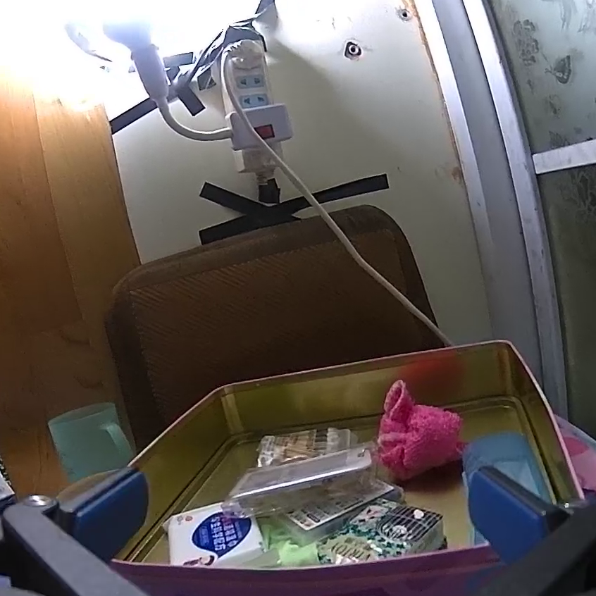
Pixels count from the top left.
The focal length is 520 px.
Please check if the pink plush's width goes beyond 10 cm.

nope

